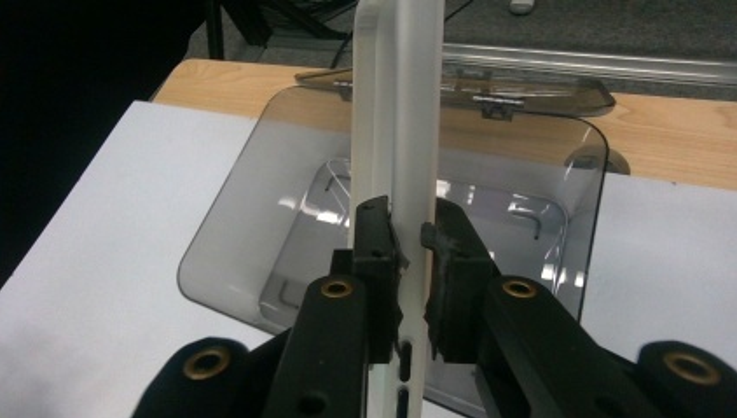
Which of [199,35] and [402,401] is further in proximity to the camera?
[199,35]

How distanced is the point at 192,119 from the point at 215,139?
5.3cm

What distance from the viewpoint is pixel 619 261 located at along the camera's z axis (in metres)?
0.267

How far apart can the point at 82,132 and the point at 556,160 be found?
1006 millimetres

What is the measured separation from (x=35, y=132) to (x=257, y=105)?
63.4cm

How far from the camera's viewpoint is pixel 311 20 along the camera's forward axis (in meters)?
1.376

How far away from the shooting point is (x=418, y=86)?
84 millimetres

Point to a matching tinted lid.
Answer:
(523, 86)

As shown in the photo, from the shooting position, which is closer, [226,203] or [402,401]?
[402,401]

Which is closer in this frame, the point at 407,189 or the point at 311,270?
the point at 407,189

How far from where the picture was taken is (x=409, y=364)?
9.4 cm

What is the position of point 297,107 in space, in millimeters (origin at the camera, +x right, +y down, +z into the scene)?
(-57, -81, 304)

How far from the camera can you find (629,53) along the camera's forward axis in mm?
1045

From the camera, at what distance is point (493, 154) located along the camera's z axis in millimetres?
328

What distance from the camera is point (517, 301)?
0.070 m

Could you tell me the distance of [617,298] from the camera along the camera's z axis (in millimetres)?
257

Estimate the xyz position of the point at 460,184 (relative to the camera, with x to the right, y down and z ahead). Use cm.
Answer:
(7.8, -2.1, 32.4)

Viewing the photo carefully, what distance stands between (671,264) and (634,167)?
3.62 inches
